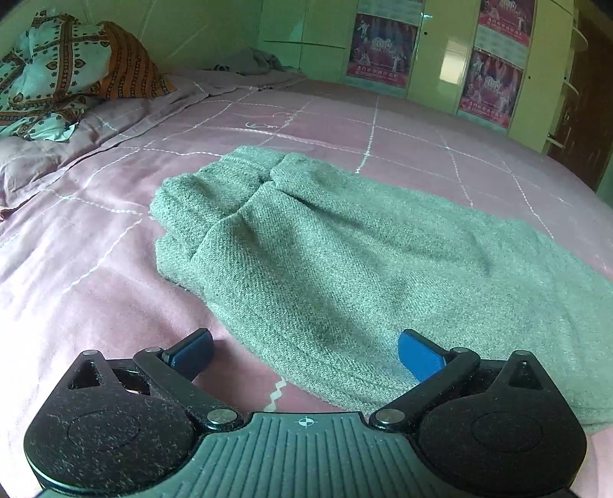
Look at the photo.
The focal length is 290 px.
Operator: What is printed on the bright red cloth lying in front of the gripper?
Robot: The cloth is greyish-green, not red.
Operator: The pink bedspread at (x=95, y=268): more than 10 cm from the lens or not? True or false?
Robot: true
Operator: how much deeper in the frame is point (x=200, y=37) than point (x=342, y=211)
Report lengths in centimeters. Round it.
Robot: Point (x=200, y=37) is 75 cm farther back.
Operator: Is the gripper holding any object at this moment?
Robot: The gripper does not appear to be holding anything, as its fingers are open near the folded cloth.
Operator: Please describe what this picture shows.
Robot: A black gripper with blue-lined fingertips is positioned in front of a folded greyish-green cloth on a pink bed, with a patterned pillow and a pale green wall with cupboards and posters in the background.
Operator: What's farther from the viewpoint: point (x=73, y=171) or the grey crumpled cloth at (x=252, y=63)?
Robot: That would be the grey crumpled cloth at (x=252, y=63).
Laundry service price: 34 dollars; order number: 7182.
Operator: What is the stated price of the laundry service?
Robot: 34 dollars
